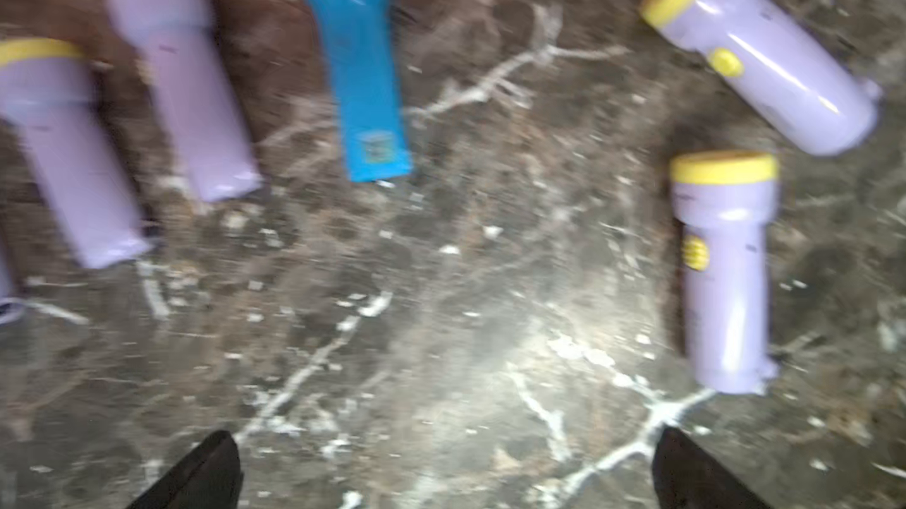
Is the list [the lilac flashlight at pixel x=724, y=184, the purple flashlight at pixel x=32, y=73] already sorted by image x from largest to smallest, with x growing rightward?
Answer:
yes
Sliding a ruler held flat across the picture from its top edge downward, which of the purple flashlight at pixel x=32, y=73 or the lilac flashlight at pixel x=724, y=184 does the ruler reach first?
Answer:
the purple flashlight
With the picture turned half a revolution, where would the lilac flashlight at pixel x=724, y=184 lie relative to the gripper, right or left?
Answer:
left
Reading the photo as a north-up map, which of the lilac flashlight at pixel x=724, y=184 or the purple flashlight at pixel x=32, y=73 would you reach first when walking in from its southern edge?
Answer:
the lilac flashlight
